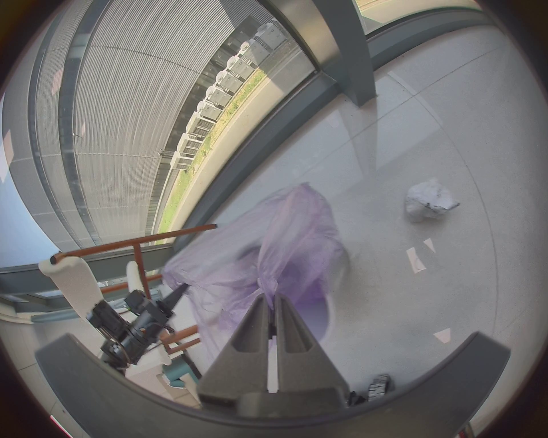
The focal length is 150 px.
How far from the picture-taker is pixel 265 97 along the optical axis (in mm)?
356

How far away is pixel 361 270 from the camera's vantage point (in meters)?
0.348

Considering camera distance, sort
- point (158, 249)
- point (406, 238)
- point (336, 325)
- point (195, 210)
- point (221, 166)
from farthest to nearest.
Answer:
point (158, 249) → point (195, 210) → point (221, 166) → point (336, 325) → point (406, 238)

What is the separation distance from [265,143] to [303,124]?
13.0 cm

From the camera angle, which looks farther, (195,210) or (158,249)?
(158,249)

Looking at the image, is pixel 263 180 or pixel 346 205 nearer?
pixel 346 205

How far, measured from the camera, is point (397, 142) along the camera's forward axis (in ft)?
0.867

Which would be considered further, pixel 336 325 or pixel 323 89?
pixel 336 325

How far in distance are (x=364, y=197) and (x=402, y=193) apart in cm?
9.7

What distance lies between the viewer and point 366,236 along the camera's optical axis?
336 mm

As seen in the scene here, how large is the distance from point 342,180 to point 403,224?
186 mm

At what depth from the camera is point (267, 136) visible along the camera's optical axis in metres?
0.425

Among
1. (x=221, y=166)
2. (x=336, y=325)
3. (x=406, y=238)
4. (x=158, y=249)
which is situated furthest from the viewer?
(x=158, y=249)

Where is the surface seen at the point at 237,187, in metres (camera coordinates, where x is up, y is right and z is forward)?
(0.131, -0.148, 0.595)

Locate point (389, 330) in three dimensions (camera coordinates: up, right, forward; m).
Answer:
(-0.320, 0.335, 0.291)

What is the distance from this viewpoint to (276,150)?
470 mm

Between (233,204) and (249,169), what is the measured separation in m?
0.173

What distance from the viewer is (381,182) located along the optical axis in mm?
302

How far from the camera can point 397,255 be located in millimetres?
290

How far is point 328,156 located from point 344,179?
78 mm

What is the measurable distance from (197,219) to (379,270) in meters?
0.805

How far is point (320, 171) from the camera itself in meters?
0.392

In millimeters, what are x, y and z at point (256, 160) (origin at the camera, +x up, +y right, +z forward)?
(201, -56, 487)
